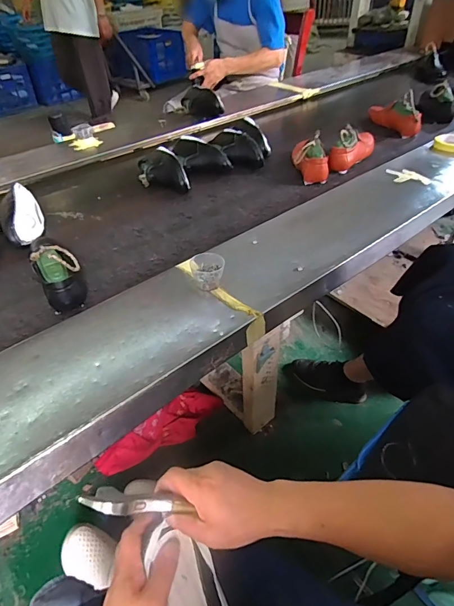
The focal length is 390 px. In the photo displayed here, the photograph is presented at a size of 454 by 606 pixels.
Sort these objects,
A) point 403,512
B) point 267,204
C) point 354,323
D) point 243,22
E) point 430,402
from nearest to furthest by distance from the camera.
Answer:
1. point 403,512
2. point 430,402
3. point 267,204
4. point 354,323
5. point 243,22

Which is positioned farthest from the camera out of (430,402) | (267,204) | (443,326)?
(267,204)

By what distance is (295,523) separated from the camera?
39.3 centimetres

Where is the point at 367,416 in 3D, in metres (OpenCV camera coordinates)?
(0.461, 0.374, 1.279)

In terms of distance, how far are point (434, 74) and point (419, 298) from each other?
57.11 inches

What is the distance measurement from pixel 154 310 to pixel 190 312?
0.063 meters

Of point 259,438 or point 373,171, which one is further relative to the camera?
point 259,438

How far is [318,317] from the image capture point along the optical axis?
1.593 metres

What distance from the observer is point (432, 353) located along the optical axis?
39.37 inches

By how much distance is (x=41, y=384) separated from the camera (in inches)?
23.23

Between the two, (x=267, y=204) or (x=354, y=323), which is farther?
(x=354, y=323)

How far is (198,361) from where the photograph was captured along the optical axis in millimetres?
625

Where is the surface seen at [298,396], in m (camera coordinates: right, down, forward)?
(0.250, 0.330, 1.371)

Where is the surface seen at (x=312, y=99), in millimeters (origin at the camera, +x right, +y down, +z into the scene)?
(403, -959, 1831)

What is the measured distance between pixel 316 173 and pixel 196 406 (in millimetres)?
818

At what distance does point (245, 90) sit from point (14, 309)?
160.0cm

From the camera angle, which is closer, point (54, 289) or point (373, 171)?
point (54, 289)

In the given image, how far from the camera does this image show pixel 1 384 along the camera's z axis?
589 mm

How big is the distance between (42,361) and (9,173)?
34.89 inches

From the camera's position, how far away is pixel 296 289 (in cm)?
70.4

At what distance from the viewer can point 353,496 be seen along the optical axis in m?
0.396

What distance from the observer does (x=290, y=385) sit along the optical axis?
139.7cm

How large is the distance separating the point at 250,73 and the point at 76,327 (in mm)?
1632
